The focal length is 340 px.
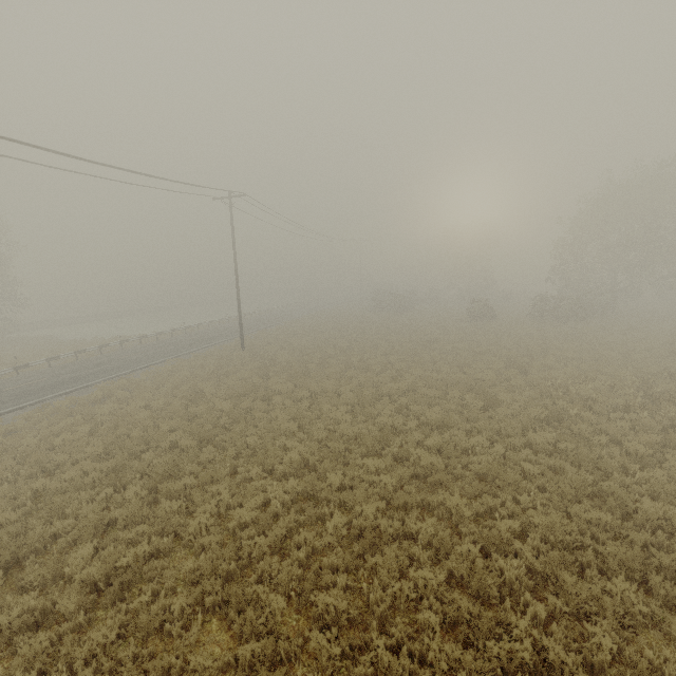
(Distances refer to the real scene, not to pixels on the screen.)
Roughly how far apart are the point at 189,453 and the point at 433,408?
9.60 meters

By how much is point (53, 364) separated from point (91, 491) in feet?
74.3

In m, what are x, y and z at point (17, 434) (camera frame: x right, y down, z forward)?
(-12.49, 3.76, 13.16)

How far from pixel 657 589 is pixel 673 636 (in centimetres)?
70

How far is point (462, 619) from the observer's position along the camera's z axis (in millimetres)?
5781

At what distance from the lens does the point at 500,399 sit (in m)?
14.9

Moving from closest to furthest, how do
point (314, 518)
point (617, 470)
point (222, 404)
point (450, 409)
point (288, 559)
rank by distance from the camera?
point (288, 559) < point (314, 518) < point (617, 470) < point (450, 409) < point (222, 404)

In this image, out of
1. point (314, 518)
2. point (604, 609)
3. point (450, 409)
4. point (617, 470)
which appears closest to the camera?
point (604, 609)

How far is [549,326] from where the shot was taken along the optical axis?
30.9 meters

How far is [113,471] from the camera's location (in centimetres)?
1073

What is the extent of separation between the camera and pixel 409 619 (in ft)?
19.8

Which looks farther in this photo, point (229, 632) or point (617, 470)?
point (617, 470)

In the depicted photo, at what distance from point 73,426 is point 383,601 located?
1423cm

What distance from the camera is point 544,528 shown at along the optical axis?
7.33m

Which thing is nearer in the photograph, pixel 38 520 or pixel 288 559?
pixel 288 559

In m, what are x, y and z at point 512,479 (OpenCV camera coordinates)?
(4.67, 3.76, 9.02)

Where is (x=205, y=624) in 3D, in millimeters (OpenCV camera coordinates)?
(-2394, 5180, 6105)

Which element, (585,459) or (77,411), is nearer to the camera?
(585,459)

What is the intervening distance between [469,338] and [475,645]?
2437 cm

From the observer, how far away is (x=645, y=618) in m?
5.74

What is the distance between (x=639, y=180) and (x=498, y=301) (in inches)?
947

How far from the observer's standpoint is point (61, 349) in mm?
30375
